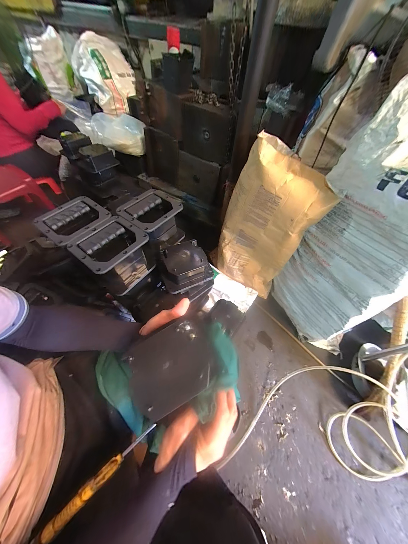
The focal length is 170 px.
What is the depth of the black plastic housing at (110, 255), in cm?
47.2
